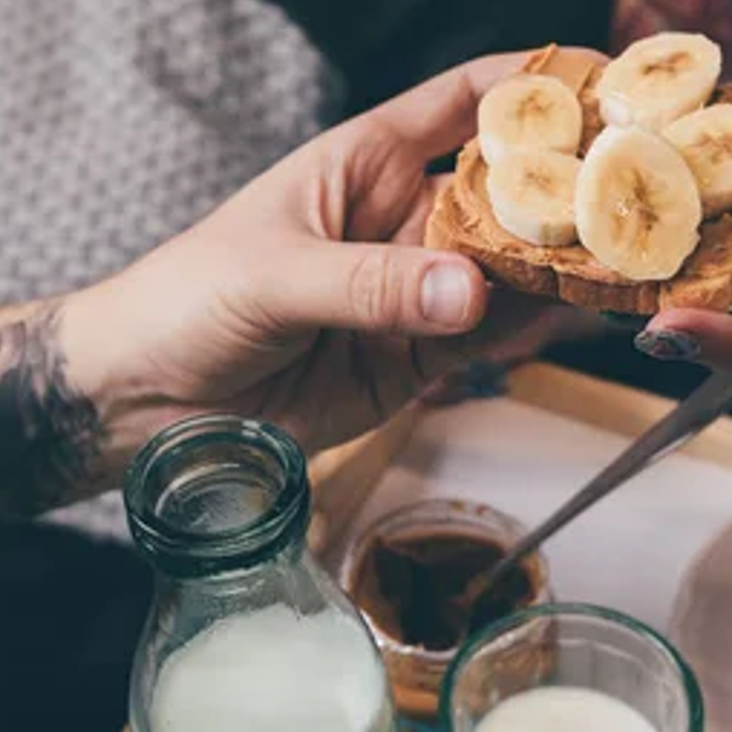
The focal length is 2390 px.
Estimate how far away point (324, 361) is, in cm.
74.3
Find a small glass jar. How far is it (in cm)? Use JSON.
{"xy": [413, 655], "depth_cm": 65.5}
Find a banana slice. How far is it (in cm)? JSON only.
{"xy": [638, 206], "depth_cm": 66.2}
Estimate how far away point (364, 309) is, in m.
0.652
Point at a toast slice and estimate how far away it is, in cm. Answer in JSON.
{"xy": [580, 266], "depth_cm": 67.3}
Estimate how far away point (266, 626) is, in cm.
58.0
